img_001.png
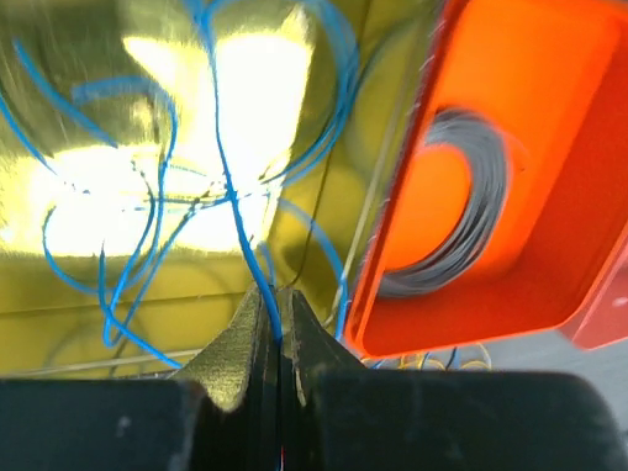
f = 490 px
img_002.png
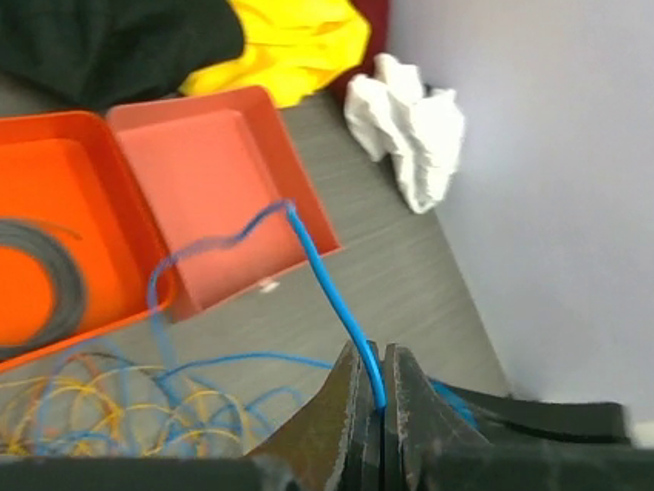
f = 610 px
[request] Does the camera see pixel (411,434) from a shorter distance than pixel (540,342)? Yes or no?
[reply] yes
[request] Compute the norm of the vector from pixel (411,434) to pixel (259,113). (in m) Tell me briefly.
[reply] It's about 0.632 meters.
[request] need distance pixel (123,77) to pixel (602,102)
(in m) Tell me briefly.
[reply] Somewhere around 0.536 meters.
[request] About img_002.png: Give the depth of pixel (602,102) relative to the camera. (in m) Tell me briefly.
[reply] About 0.712 meters.
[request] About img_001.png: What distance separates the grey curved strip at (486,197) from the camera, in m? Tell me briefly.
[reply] That's 0.309 meters.
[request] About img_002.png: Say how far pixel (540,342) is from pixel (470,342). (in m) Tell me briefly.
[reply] Looks like 0.116 meters.
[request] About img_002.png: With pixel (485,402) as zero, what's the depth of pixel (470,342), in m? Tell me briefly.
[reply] Just about 0.549 meters.
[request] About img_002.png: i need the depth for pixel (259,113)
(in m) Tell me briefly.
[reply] About 0.683 meters from the camera.
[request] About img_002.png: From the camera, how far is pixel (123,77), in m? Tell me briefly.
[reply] Maybe 0.572 meters.
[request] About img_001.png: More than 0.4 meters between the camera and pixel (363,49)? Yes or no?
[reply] no
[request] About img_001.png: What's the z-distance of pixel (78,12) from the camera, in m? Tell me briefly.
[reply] Roughly 0.165 meters from the viewpoint.
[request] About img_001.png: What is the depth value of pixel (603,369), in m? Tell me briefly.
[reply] Maybe 0.564 meters.
